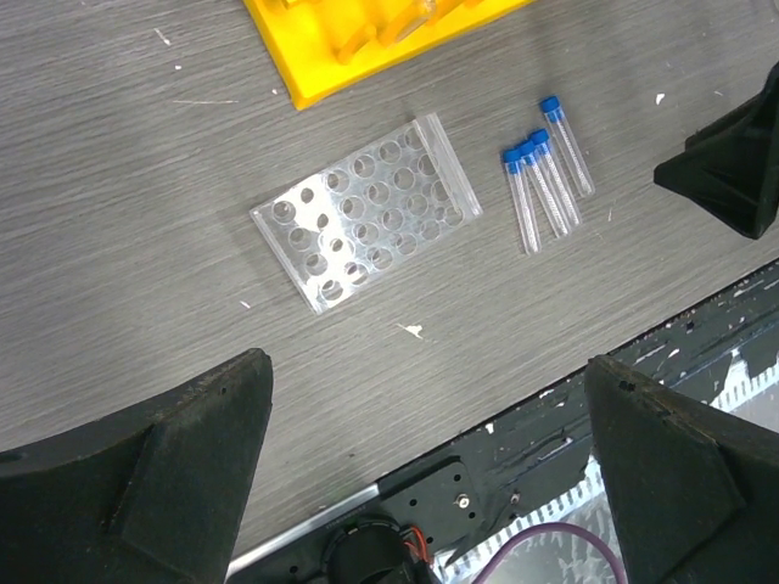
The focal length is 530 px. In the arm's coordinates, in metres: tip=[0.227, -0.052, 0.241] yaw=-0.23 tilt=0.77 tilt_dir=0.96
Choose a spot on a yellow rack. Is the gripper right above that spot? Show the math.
Yellow rack: at (334, 39)
Spot straight below the gripper: (318, 270)
Error right in the image ~ 0.012 m
Error up in the image ~ 0.145 m
Image right, in the arm's axes = (cos(yaw), sin(yaw)) = (cos(-0.23), sin(-0.23)) = (0.974, -0.228)
Image up, in the arm's axes = (-sin(yaw), cos(yaw)) = (0.228, 0.974)
Move = error right * image right + error up * image up = 0.012 * (0.974, -0.228) + 0.145 * (0.228, 0.974) = (0.045, 0.138) m
Target = tip + move = (0.227, -0.052) + (0.045, 0.138) = (0.272, 0.086) m
Distance to move = sqrt(0.045**2 + 0.138**2) = 0.145 m
Lined up (within 0.02 m)? 0.145 >= 0.02, so no
